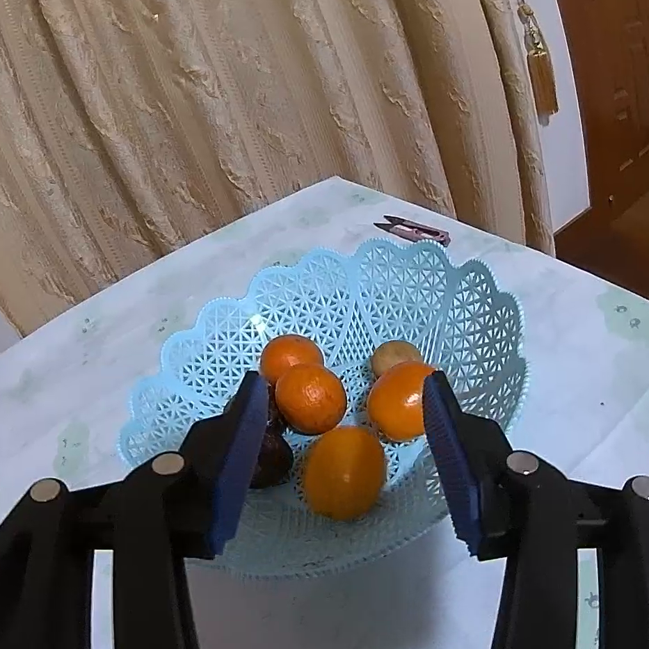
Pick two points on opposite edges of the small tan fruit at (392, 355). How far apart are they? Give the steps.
Actual size ≈ 2.7 cm
Endpoints: (370, 364), (416, 347)
Size in the image = √((416 - 370)² + (364 - 347)²) = 49 px
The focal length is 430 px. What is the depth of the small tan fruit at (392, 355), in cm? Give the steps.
Distance from the camera = focal length · actual size / size in the image = 430 · 2.7 / 49 = 23.7 cm
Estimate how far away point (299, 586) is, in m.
0.152
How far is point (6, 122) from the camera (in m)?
0.474
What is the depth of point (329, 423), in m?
0.207
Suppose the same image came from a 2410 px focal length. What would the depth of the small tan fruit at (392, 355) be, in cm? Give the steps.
Distance from the camera = focal length · actual size / size in the image = 2410 · 2.7 / 49 = 132.8 cm
